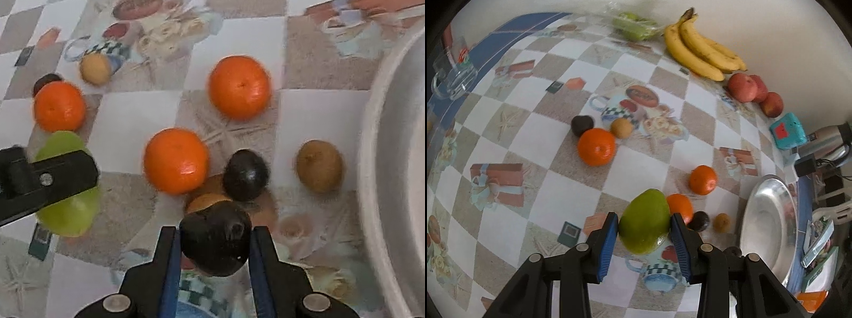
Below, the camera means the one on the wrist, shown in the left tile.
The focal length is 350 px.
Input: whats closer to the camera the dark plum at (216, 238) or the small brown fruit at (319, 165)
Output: the dark plum
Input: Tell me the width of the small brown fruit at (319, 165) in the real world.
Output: 25 mm
